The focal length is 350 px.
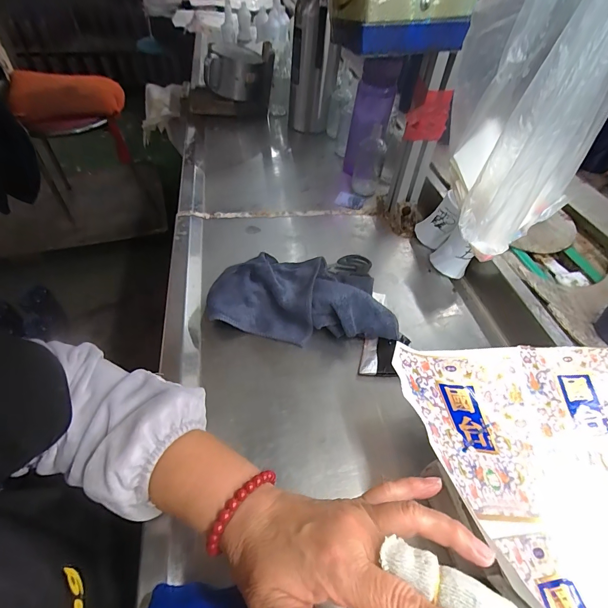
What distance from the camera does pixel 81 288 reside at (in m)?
1.429

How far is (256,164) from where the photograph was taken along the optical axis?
84.1 centimetres

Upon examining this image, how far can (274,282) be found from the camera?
443 mm

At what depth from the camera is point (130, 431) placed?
0.833 ft

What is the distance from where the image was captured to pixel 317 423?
37.3 centimetres

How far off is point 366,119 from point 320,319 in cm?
48.5

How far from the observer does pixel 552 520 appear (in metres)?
0.287

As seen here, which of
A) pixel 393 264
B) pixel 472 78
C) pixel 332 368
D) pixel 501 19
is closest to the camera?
pixel 501 19

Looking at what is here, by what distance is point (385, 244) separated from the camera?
61.3cm

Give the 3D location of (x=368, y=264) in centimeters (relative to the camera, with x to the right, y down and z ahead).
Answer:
(10.1, -6.1, 54.9)

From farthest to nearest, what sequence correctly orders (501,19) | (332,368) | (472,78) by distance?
(332,368) → (472,78) → (501,19)

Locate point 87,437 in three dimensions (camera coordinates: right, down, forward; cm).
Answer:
(-16.3, 10.0, 26.4)

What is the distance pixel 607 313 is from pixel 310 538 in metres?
0.480

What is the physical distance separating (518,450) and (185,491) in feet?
0.948

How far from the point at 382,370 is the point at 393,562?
0.246 m

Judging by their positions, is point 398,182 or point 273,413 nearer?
point 273,413

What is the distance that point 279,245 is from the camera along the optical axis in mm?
590

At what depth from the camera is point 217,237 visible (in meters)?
0.587

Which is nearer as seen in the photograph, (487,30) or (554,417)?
(487,30)

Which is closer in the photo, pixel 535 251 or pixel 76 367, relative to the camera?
pixel 76 367

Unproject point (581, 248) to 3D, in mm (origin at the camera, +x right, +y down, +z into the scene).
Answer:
(469, -93, 594)

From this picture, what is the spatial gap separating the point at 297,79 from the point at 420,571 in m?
0.916

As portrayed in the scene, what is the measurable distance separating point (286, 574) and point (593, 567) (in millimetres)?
250
